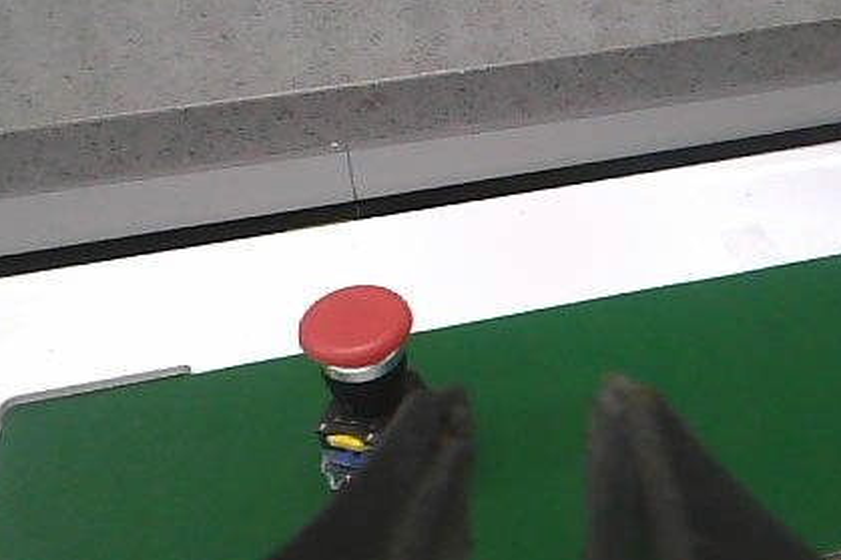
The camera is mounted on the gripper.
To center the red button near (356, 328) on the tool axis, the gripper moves 5.2 centimeters to the left and 6.7 centimeters down.
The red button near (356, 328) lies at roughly 31.2 centimeters from the camera.
